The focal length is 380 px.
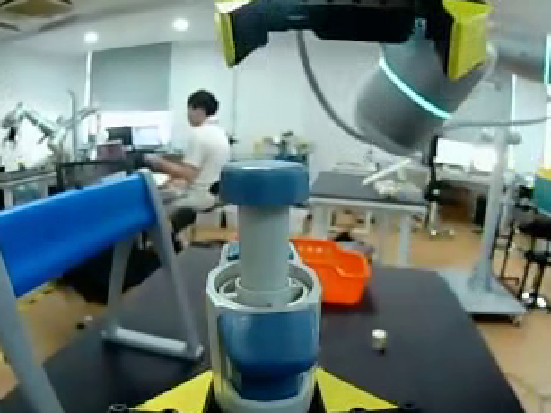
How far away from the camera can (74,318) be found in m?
1.978

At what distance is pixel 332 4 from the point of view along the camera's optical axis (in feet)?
0.607

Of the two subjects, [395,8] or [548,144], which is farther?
[548,144]

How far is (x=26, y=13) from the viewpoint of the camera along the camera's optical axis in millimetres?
3304

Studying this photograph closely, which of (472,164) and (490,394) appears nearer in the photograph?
(490,394)

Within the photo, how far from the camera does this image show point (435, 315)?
0.692 metres

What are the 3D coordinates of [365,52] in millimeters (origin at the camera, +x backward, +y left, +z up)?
(-5072, -1292, 2213)

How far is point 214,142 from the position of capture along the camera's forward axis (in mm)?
2723

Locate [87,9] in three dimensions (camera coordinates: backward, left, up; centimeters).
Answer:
(-369.3, 219.1, 238.0)

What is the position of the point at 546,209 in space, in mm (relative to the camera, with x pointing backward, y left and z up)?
(-2274, -1975, 16)

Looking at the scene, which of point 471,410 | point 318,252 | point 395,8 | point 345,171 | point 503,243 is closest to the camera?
point 395,8

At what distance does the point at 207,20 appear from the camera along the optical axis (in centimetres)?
443.6

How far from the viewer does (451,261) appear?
133.66 inches

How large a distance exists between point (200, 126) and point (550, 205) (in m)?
2.635

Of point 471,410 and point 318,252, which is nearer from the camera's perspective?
point 471,410

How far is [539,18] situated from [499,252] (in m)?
2.669

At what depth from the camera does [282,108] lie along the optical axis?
5397 mm

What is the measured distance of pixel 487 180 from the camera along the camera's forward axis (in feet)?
15.649

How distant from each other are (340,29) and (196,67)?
19.254 ft

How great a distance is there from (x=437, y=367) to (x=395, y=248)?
3344mm

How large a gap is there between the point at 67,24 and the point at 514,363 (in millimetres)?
5451

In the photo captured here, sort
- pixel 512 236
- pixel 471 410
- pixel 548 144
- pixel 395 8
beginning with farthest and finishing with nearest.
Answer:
pixel 548 144
pixel 512 236
pixel 471 410
pixel 395 8

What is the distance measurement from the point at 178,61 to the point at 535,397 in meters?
5.982
